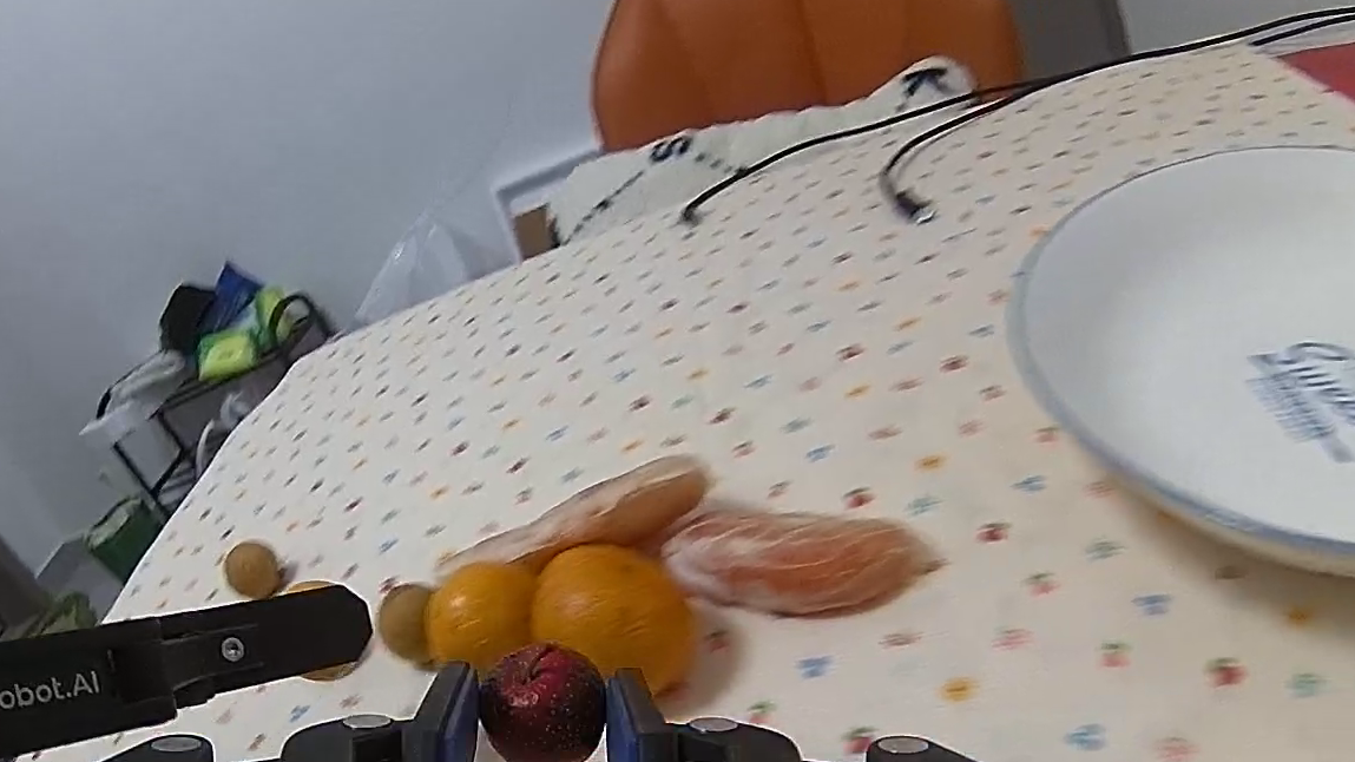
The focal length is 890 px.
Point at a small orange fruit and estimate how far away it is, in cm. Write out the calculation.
Position in the image: (604, 602)
Endpoints: (541, 574), (694, 651)
Size in pixels = √((694 − 541)² + (651 − 574)²) = 171 px
Real size ≈ 4.5 cm
Distance from the camera = focal length × real size / size in pixels = 890 × 4.5 / 171 = 23.4 cm
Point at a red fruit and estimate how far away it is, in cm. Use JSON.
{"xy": [545, 697], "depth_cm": 13.2}
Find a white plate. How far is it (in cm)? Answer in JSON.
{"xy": [1245, 330], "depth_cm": 21.5}
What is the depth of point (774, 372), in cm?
33.4
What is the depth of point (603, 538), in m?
0.26
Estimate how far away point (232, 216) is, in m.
1.88
